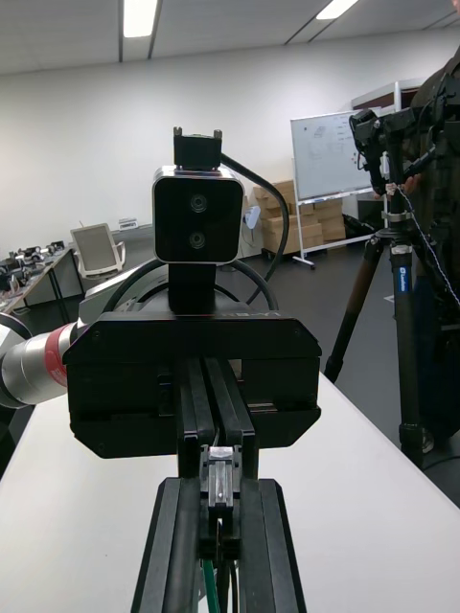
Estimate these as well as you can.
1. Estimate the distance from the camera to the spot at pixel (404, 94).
about 4.50 m
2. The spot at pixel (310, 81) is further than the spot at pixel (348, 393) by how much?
about 2.66 m
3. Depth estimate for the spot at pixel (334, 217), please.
about 4.73 m
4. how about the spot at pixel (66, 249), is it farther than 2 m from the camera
yep
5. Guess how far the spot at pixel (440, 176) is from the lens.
about 0.75 m
